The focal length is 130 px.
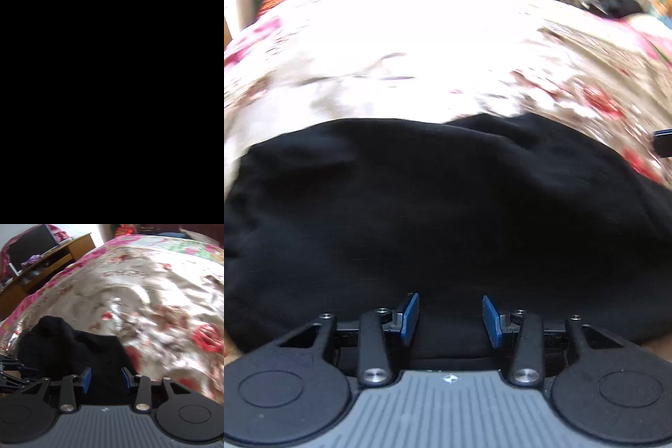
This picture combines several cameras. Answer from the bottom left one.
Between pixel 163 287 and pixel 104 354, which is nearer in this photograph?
pixel 104 354

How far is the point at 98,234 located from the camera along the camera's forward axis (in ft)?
5.425

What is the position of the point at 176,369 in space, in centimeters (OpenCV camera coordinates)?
(11.8, 6.0, 20.5)

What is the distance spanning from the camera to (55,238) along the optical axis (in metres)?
1.155

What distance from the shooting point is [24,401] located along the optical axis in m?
0.049

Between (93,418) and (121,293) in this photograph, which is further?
(121,293)

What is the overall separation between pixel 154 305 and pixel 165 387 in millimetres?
289

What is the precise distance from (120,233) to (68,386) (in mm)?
2324

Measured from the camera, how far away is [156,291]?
36.4 cm

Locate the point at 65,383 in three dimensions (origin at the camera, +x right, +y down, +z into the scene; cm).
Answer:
(-3.1, 3.2, 7.8)

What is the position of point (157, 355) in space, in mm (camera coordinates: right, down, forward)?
(88, 36, 237)

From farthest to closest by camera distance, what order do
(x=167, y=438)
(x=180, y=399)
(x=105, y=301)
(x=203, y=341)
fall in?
1. (x=105, y=301)
2. (x=203, y=341)
3. (x=180, y=399)
4. (x=167, y=438)

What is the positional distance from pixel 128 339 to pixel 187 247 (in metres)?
0.773

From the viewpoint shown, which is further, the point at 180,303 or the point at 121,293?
the point at 121,293

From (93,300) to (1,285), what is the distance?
124.9 cm

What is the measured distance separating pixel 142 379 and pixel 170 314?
0.253 m

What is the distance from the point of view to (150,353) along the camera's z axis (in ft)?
0.796

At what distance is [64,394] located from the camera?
0.064 metres

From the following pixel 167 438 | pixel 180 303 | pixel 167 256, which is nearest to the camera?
pixel 167 438

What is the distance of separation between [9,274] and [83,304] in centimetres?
128.9

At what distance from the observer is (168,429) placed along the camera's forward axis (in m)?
0.039

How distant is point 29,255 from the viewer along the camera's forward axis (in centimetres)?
103.8

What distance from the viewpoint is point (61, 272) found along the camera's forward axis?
2.517ft
